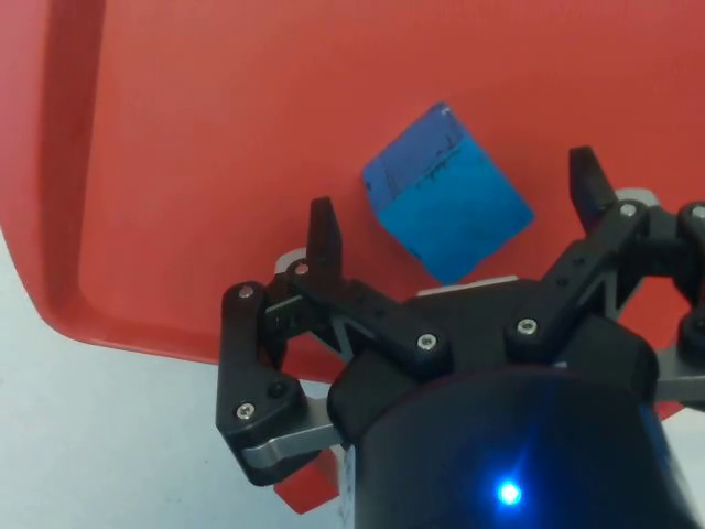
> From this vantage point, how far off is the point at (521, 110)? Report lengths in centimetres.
Roughly 30.3 cm from the viewpoint.
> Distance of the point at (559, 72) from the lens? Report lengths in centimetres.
I'd say 29.5 cm.
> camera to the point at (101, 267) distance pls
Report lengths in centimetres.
Estimated at 32.3 cm.
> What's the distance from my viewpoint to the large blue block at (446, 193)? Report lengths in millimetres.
266 mm from the camera.
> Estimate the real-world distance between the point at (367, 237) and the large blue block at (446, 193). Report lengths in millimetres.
About 70 mm apart.
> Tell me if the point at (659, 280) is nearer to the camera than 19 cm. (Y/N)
N
